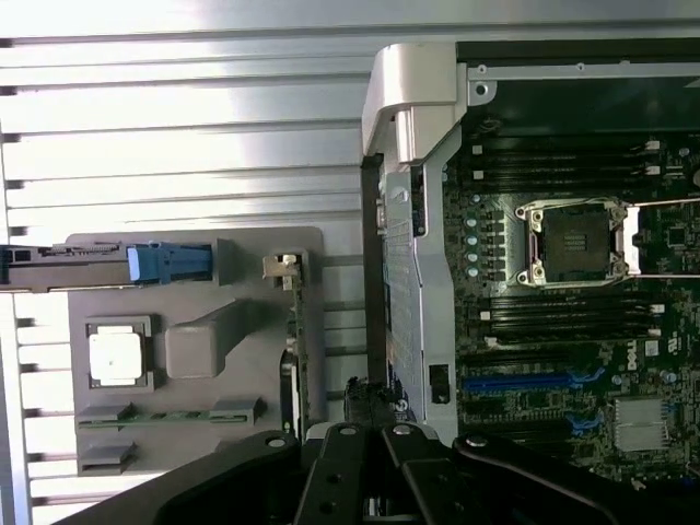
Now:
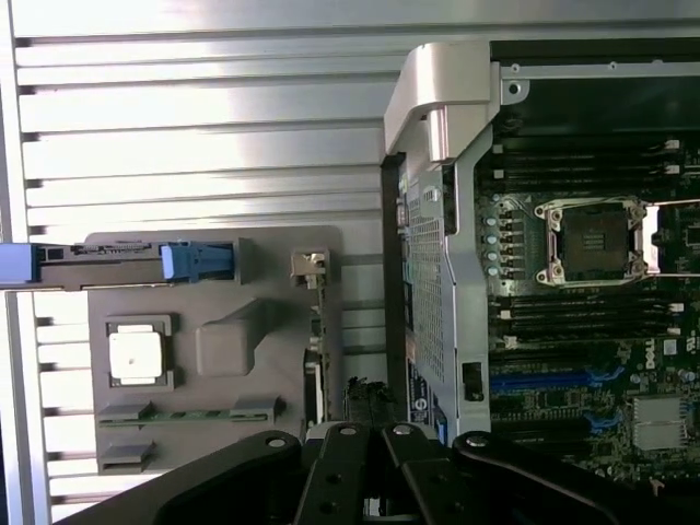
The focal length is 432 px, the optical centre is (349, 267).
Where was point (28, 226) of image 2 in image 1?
[9, 227]
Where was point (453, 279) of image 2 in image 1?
[420, 281]
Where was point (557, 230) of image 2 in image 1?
[538, 231]
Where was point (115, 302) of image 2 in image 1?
[95, 303]
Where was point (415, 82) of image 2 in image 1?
[382, 83]
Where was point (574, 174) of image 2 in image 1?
[555, 175]
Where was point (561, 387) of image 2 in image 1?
[543, 388]
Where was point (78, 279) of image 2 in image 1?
[45, 281]
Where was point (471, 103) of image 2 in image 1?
[438, 104]
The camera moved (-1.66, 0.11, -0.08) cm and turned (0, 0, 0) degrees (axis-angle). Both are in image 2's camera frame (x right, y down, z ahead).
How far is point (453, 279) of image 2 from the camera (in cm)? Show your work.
Match in image 1: (420, 281)
Lens distortion: small
Without the rotation = (420, 281) rotated by (0, 0, 0) degrees = (420, 281)
Disparity in x = 420 - 453 = -33 px
Pixels from centre = 420 - 349 = 71 px
Depth = (focal length * move right - pixels from centre * move ahead) / disparity = (432 * (-1.66) - 71 * (-0.08)) / (-33) = (-717.12 - (-5.68)) / (-33) = -711.44 / (-33) = 21.6 cm
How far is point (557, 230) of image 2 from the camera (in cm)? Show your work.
Match in image 1: (538, 231)
Lens distortion: small
Without the rotation = (538, 231) rotated by (0, 0, 0) degrees = (538, 231)
Disparity in x = 538 - 557 = -19 px
Pixels from centre = 538 - 349 = 189 px
Depth = (focal length * move right - pixels from centre * move ahead) / disparity = (432 * (-1.66) - 189 * (-0.08)) / (-19) = (-717.12 - (-15.12)) / (-19) = -702 / (-19) = 36.9 cm
